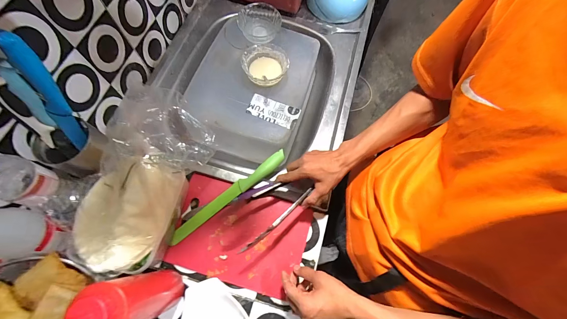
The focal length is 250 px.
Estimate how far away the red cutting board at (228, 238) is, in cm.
49.5
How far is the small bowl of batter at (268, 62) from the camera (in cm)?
58.1
